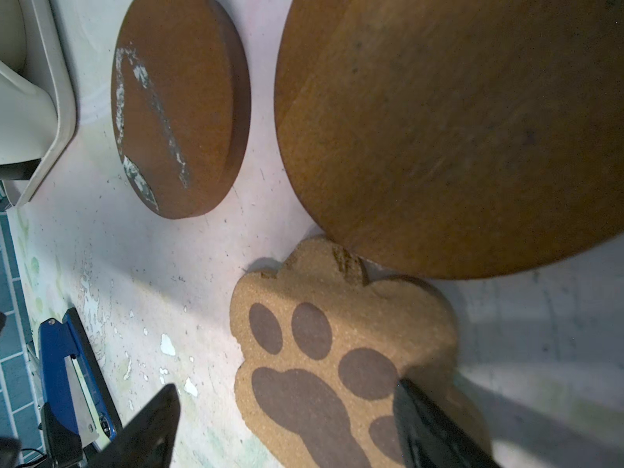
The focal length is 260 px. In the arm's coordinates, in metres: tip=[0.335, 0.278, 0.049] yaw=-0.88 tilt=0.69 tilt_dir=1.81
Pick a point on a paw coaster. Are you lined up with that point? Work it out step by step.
Paw coaster: at (328, 344)
Where the gripper would land if lowered straight down: (320, 355)
Error right in the picture ≈ 0.004 m
Error up in the picture ≈ 0.006 m
Picture right, in the arm's axes = (cos(yaw), sin(yaw)) = (cos(-0.88), sin(-0.88)) = (0.637, -0.771)
Picture up, in the arm's axes = (-sin(yaw), cos(yaw)) = (0.771, 0.637)
Move = error right × picture right + error up × picture up = 0.004 × (0.637, -0.771) + 0.006 × (0.771, 0.637) = (0.007, 0.001) m
Goal = tip + move = (0.335, 0.278) + (0.007, 0.001) = (0.342, 0.279) m
Length of the move = √(0.007² + 0.001²) = 0.007 m
Lined up (within 0.02 m)? 0.007 < 0.02, so yes
